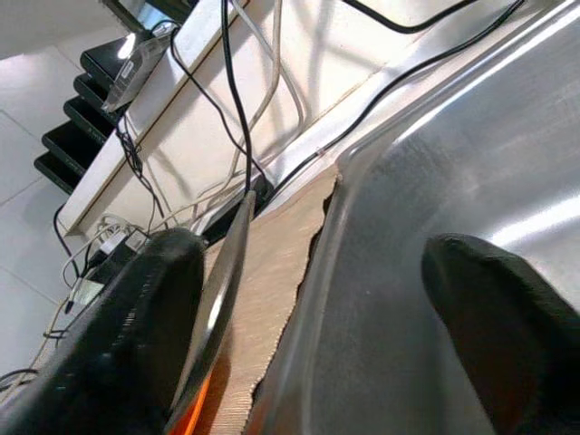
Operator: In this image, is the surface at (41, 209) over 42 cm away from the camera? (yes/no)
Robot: Yes.
